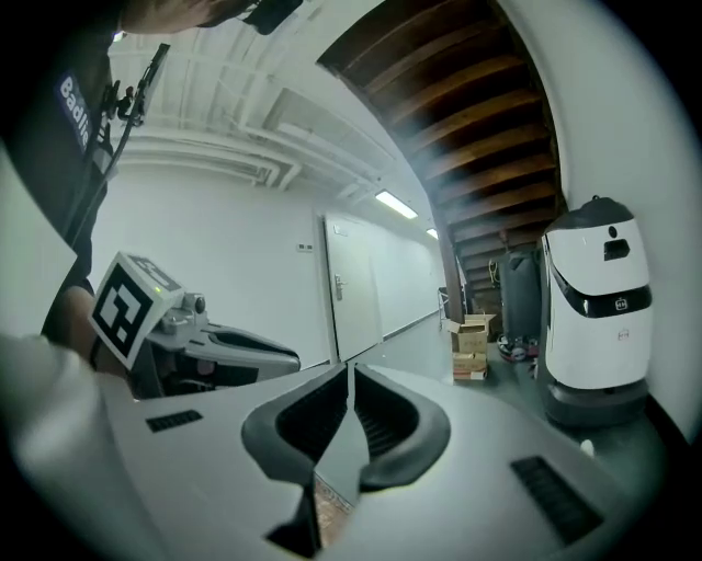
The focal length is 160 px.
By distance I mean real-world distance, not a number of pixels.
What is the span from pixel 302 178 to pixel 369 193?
0.955m

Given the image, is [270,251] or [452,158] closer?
[452,158]

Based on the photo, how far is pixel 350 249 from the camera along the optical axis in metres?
2.363

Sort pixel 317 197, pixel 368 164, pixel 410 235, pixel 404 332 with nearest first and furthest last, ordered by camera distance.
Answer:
pixel 368 164 < pixel 317 197 < pixel 404 332 < pixel 410 235

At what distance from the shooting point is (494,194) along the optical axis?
3.865 ft

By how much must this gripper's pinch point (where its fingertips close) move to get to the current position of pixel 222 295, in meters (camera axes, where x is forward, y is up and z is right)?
(1.144, -0.076, -1.138)

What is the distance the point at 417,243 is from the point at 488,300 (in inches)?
91.84

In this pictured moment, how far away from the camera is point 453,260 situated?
5.622 ft

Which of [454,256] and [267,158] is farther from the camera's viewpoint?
[454,256]

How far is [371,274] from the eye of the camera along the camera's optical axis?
2621 mm

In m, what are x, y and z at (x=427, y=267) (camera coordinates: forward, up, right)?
(4.331, 0.358, 2.112)

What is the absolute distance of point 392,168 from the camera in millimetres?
2027

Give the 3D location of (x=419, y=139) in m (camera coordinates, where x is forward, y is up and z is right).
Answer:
(1.032, 1.136, 0.551)

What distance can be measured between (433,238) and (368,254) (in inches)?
130.48

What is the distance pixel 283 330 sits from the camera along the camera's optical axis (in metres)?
1.589

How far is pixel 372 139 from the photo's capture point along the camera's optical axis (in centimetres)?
133.8

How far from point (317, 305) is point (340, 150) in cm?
170.2

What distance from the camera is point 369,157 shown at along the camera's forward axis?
1.822m

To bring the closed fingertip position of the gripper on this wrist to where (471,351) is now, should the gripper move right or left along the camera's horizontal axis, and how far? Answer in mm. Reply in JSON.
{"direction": "right", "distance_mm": 1022}

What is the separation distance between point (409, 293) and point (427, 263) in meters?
1.474

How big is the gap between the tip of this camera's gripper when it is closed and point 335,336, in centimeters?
201.7

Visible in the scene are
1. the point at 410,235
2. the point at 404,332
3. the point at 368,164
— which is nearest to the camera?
the point at 368,164

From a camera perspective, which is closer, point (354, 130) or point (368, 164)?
point (354, 130)

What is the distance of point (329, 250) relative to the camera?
6.859 ft

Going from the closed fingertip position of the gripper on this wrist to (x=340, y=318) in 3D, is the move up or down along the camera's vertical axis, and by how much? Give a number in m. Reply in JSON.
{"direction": "down", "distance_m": 0.425}

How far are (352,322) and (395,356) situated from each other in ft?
2.338

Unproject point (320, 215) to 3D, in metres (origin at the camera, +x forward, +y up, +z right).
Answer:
(2.126, 0.887, -0.407)
